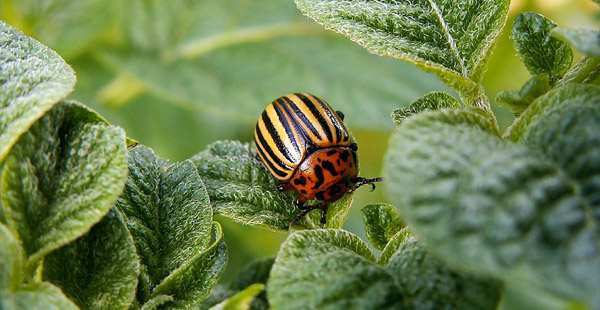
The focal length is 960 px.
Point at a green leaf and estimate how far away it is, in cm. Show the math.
Location: (255, 189)
Endpoints: (191, 159), (339, 225)
Size in the image = √((339 - 191)² + (225 - 159)²) = 162 px
Actual size ≈ 1.2 cm
Distance from the camera = focal length · actual size / size in the image = 960 · 1.2 / 162 = 7.1 cm
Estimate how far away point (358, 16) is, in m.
0.065
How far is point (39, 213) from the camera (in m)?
0.058
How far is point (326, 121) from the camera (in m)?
0.085
